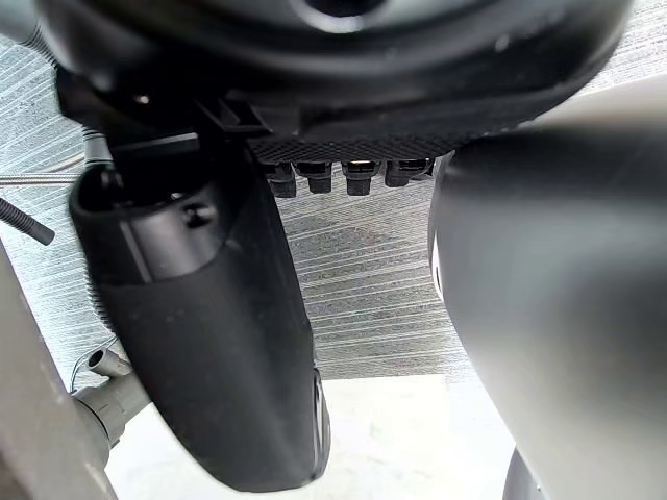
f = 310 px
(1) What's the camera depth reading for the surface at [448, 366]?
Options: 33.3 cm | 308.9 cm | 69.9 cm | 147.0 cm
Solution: 69.9 cm
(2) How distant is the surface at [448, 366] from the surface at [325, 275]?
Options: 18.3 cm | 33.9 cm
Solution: 33.9 cm
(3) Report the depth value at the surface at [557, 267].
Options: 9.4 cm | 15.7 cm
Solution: 9.4 cm
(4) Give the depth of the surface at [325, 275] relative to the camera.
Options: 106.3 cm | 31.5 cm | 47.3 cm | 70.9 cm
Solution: 70.9 cm
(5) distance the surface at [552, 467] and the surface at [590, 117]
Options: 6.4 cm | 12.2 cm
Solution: 12.2 cm
